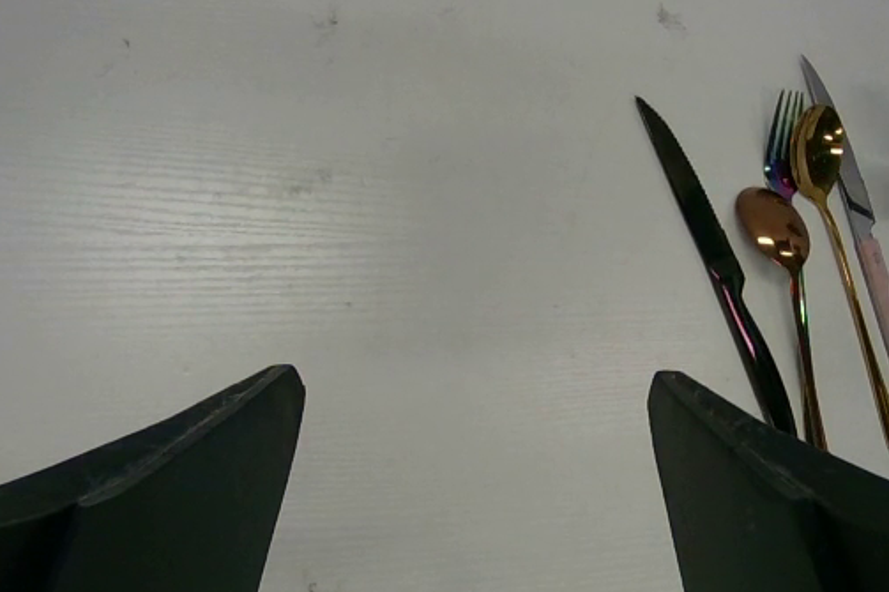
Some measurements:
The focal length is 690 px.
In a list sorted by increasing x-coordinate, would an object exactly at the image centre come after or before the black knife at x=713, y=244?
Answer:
before
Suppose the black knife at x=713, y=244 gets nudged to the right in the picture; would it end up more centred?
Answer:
no
